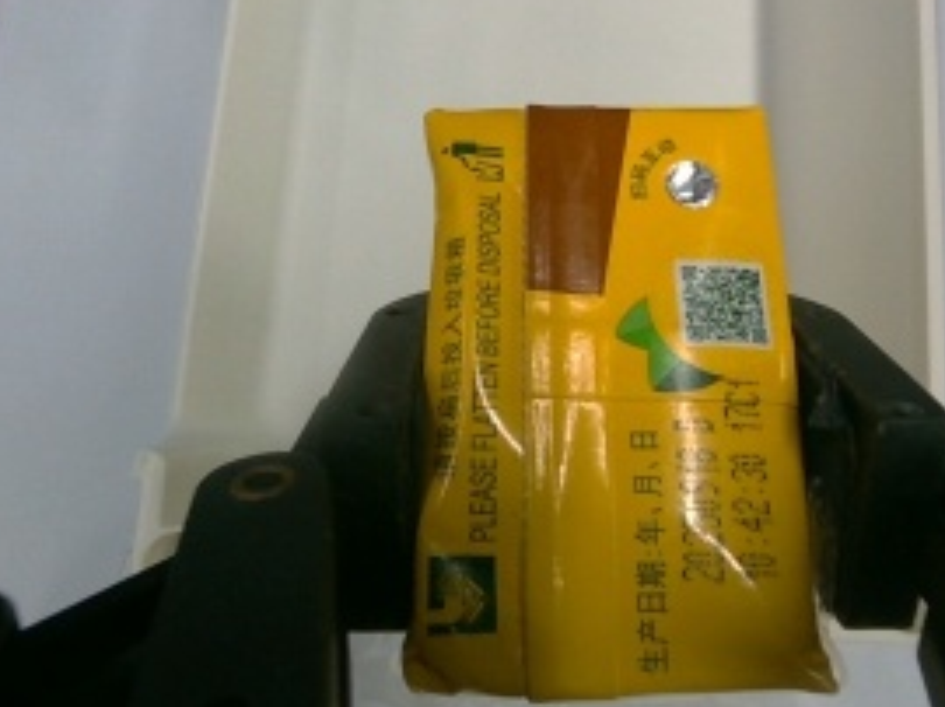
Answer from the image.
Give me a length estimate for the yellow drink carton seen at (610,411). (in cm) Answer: 6.3 cm
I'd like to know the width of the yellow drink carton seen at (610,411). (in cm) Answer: 3.9 cm
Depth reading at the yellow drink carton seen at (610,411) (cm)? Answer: 8.0 cm
